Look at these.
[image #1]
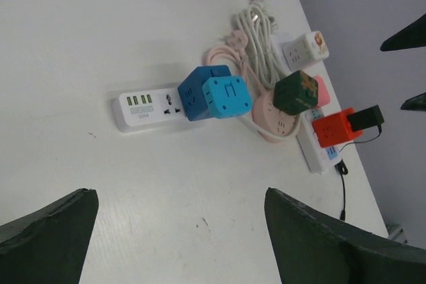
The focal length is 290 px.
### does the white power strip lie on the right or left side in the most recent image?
left

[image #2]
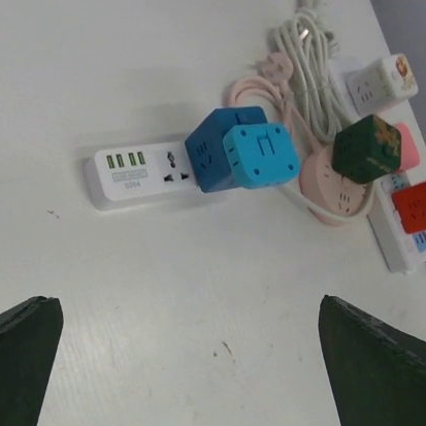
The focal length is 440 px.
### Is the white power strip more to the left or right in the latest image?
left

